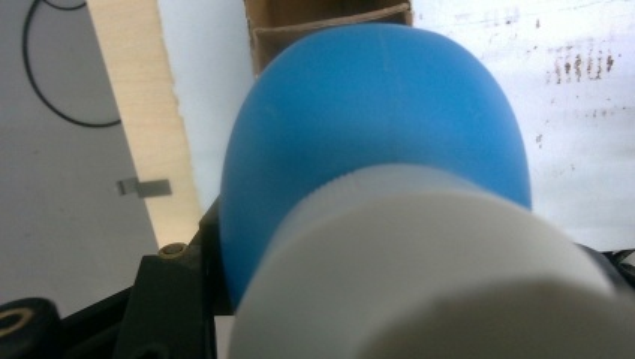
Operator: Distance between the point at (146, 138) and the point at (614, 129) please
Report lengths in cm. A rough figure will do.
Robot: 56
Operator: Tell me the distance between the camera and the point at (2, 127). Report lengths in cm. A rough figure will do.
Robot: 104
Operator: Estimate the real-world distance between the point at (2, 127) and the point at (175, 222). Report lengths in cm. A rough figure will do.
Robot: 105
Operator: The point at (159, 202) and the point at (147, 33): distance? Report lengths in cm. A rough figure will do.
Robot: 21
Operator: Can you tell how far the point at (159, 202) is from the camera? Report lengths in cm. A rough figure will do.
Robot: 43
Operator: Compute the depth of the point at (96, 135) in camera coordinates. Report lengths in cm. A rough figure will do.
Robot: 104
